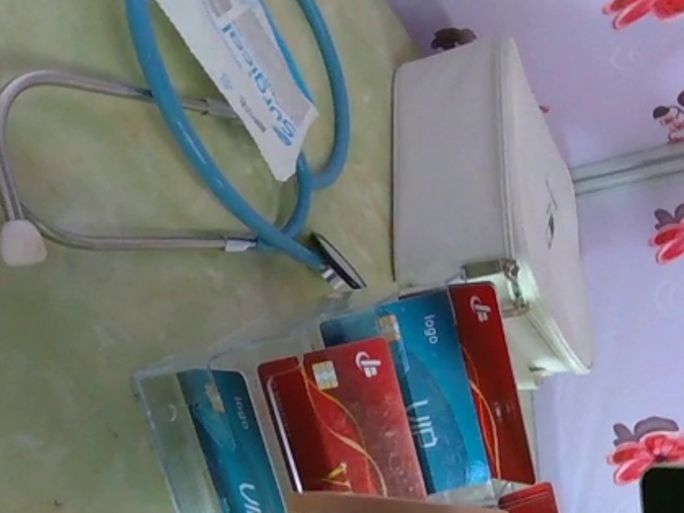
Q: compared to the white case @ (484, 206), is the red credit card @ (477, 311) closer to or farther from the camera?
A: closer
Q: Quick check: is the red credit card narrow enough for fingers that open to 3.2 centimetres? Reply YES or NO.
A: YES
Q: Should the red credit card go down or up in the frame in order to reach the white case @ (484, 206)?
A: up
